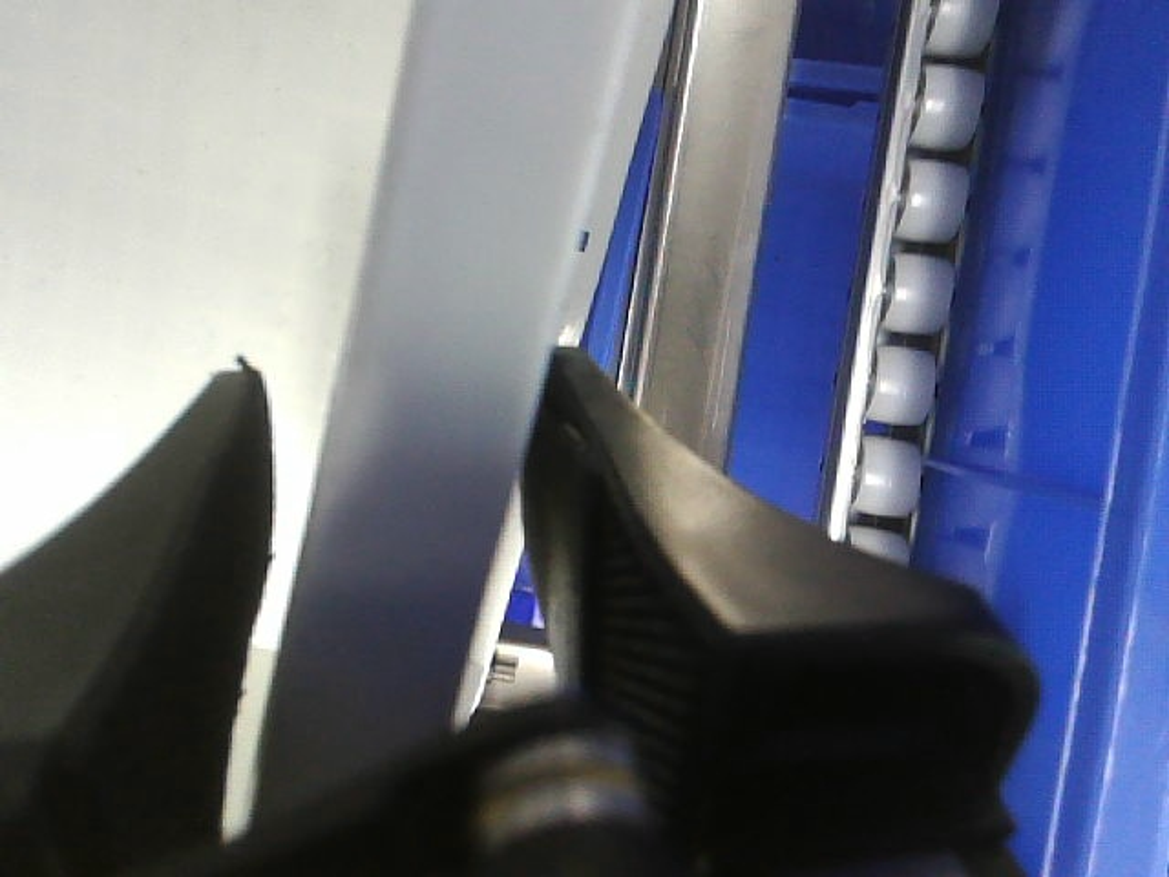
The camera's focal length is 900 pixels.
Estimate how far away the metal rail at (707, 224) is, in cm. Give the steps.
True size ≈ 3.7 cm
Edges: (647, 215), (759, 233)
Size in the image = √((759 − 647)² + (233 − 215)²) = 113 px
Distance from the camera = focal length × true size ÷ size in the image = 900 × 3.7 ÷ 113 = 29.5 cm
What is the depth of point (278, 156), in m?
0.282
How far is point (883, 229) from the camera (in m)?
0.324
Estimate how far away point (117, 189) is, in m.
0.280
